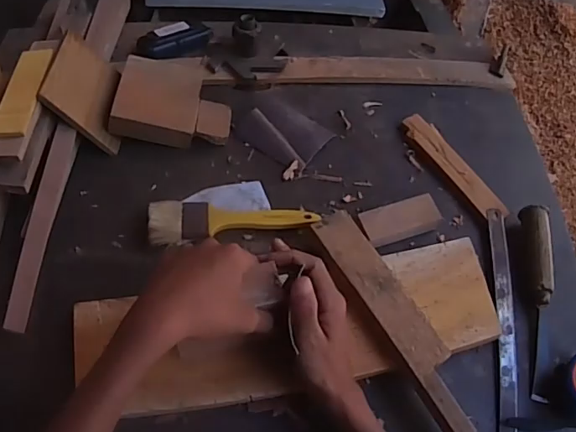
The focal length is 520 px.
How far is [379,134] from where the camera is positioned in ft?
2.09

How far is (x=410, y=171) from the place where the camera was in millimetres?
608

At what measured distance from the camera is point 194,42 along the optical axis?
2.231ft

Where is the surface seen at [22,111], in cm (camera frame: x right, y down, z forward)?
(-27.5, -10.9, 48.0)

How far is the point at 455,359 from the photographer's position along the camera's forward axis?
48.2 cm

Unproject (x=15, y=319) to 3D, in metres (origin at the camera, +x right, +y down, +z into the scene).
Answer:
(-0.246, 0.100, 0.421)

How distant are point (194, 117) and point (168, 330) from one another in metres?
0.32

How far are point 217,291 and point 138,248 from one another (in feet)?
0.64

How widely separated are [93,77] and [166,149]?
122 millimetres

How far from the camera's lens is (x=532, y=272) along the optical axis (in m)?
0.53

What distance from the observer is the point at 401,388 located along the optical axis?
46.5 cm

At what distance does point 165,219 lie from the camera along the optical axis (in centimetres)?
50.2

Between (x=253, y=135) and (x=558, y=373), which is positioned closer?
(x=558, y=373)

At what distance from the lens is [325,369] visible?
0.39 m

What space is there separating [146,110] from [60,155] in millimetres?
114

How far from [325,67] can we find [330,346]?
0.42m

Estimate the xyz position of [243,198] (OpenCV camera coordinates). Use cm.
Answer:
(-4.8, -1.8, 55.5)

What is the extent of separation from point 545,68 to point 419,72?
1.16 metres

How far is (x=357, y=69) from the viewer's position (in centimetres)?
69.6
